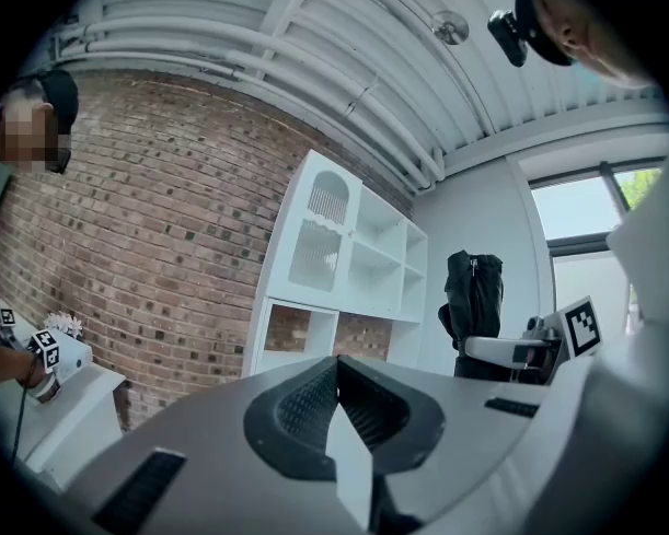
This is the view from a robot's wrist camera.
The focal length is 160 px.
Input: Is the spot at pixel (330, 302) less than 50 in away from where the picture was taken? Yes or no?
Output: Yes
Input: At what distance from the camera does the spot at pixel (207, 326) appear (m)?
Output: Roughly 0.593 m.
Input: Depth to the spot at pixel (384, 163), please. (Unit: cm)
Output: Depth: 120.2 cm.
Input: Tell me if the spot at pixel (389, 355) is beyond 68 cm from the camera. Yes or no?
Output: Yes
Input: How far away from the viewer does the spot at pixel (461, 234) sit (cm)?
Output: About 113.0 cm.
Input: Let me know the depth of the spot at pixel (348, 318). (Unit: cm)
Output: The camera is 102.2 cm from the spot at pixel (348, 318).
